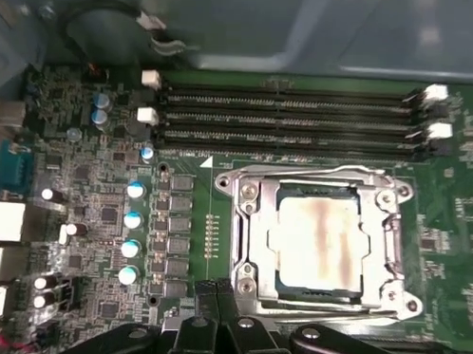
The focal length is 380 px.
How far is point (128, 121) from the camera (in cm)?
20.5
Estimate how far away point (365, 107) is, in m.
0.20
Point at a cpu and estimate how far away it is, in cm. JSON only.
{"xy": [317, 241], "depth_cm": 18.2}
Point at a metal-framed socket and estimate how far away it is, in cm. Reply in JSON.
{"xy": [251, 243], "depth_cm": 18.5}
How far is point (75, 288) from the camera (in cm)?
17.8
